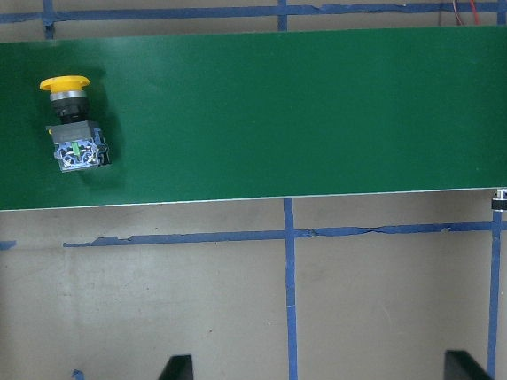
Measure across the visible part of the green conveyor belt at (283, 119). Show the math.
True size ≈ 14.6 cm
Opposite edges: (279, 34), (287, 195)
Size in pixels = √((287 − 279)² + (195 − 34)²) = 161 px
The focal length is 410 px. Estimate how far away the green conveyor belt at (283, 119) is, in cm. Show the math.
Distance from the camera = focal length × true size ÷ size in pixels = 410 × 14.6 ÷ 161 = 37.2 cm
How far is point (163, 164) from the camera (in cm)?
38.1
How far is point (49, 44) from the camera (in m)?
0.369
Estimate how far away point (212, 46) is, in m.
0.372
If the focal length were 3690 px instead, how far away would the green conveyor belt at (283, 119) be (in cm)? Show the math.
Distance from the camera = focal length × true size ÷ size in pixels = 3690 × 14.6 ÷ 161 = 334.6 cm
